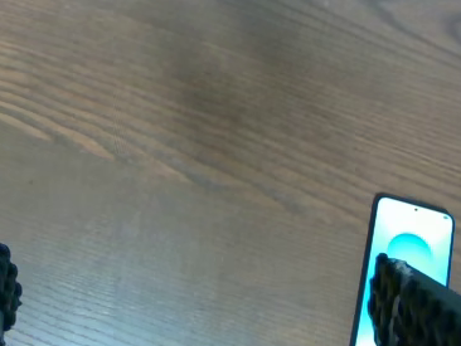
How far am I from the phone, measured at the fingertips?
0.342 metres
